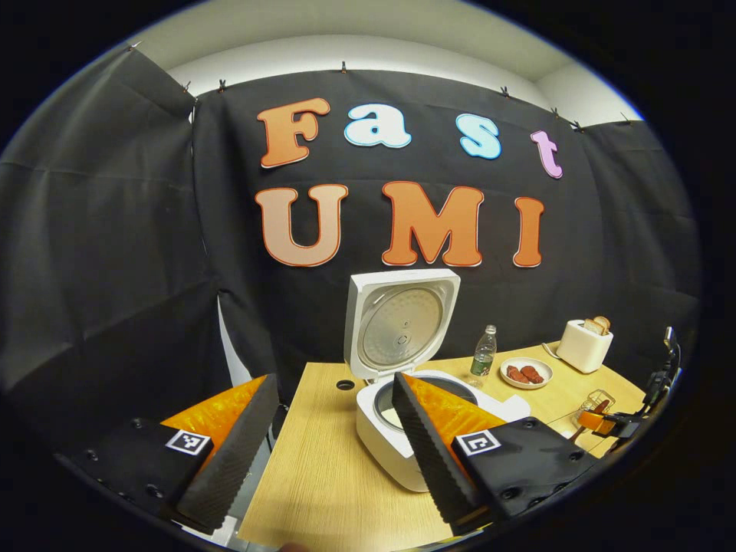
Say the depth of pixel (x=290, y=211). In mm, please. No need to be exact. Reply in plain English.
Pixel (x=290, y=211) sits about 791 mm away.
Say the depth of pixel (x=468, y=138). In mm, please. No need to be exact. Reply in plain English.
Pixel (x=468, y=138) sits about 733 mm away.
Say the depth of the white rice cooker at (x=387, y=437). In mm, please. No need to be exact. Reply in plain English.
The white rice cooker at (x=387, y=437) sits about 311 mm away.
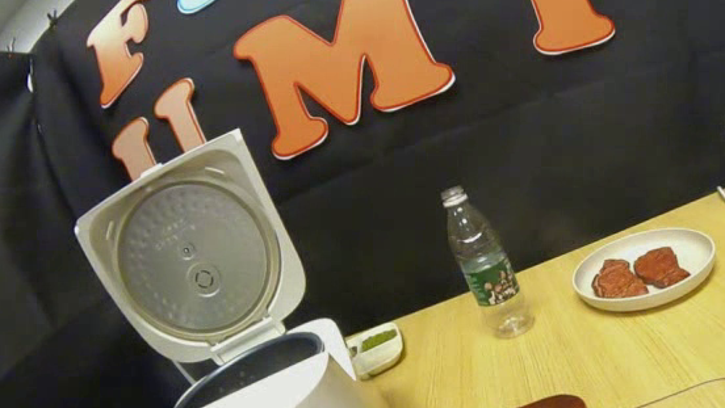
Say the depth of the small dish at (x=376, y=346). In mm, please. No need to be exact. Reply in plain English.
The small dish at (x=376, y=346) sits about 648 mm away.
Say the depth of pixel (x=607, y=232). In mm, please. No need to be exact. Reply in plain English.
Pixel (x=607, y=232) sits about 650 mm away.
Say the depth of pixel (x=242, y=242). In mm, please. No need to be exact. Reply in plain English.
Pixel (x=242, y=242) sits about 481 mm away.
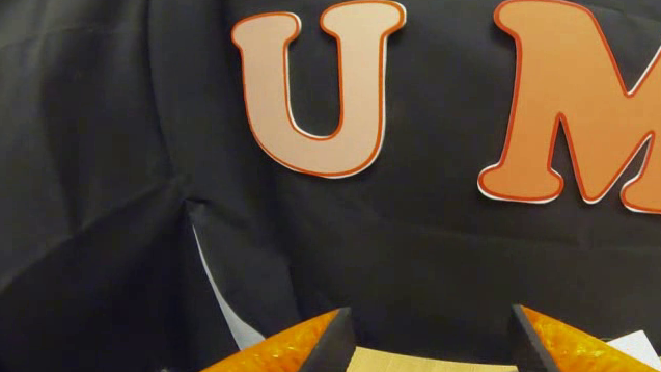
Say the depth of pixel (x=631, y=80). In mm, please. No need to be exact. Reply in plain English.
Pixel (x=631, y=80) sits about 263 mm away.
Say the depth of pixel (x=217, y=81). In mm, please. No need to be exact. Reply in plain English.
Pixel (x=217, y=81) sits about 638 mm away.
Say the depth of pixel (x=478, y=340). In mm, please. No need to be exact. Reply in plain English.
Pixel (x=478, y=340) sits about 541 mm away.
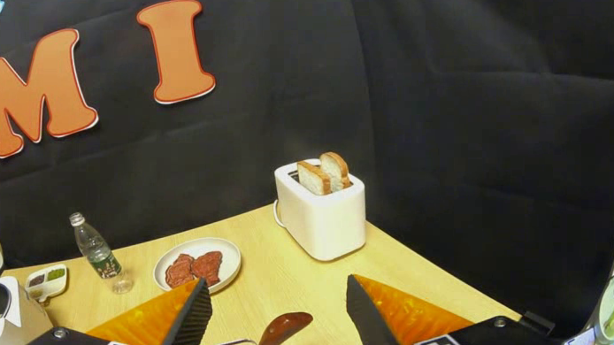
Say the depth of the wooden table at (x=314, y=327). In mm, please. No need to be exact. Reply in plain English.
The wooden table at (x=314, y=327) sits about 340 mm away.
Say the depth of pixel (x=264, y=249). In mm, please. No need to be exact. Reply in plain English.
Pixel (x=264, y=249) sits about 546 mm away.
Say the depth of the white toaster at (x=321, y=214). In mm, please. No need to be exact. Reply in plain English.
The white toaster at (x=321, y=214) sits about 428 mm away.
